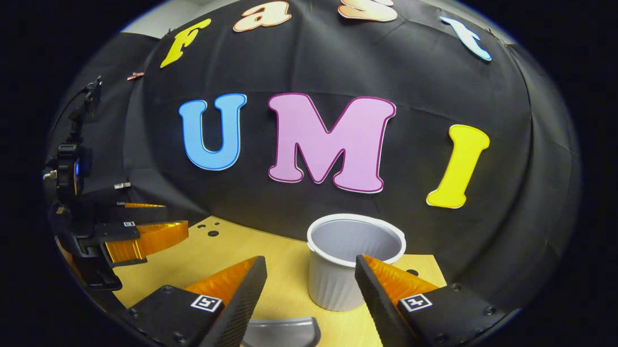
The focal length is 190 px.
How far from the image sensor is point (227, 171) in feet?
2.12

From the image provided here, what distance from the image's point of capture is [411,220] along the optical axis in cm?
50.0

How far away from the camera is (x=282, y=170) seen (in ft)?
1.88

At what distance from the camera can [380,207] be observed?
0.52 metres

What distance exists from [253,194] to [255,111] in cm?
34.4

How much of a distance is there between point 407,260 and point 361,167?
0.45 metres

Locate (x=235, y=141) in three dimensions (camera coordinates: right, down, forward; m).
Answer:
(-0.252, -0.129, 0.580)

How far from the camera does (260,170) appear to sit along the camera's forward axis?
0.60 metres

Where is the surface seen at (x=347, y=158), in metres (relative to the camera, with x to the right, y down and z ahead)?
(0.109, -0.048, 0.500)

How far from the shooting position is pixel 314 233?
0.41 meters

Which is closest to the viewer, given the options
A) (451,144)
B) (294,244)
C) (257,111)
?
(451,144)

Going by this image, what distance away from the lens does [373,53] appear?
390 mm

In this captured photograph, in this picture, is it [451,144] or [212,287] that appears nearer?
[212,287]

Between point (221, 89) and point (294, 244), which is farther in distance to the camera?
point (294, 244)

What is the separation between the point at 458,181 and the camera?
0.41 m

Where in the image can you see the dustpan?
(283, 338)

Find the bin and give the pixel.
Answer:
[350,259]

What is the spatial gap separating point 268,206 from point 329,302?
443mm

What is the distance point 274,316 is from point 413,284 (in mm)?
435
